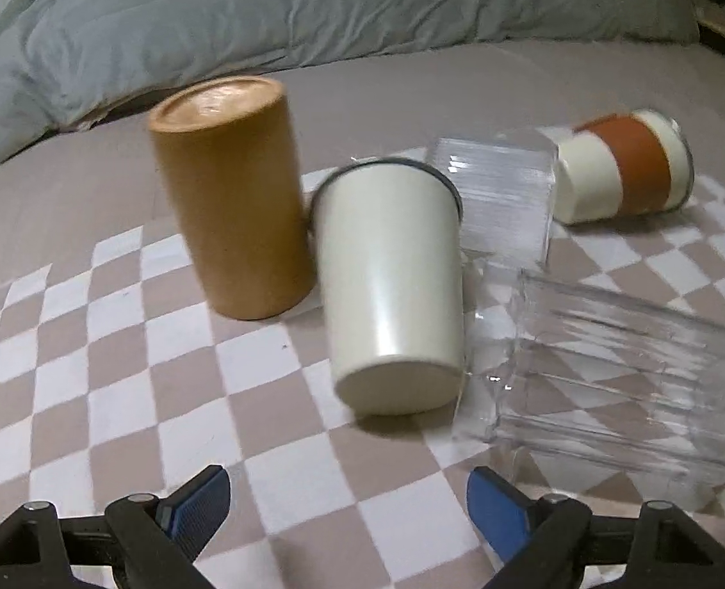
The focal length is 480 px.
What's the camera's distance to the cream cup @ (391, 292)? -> Roughly 7.6 in.
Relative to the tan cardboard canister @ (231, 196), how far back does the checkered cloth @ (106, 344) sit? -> Roughly 1.7 in.
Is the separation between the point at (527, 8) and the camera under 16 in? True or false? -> False.
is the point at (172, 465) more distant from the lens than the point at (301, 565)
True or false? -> True.
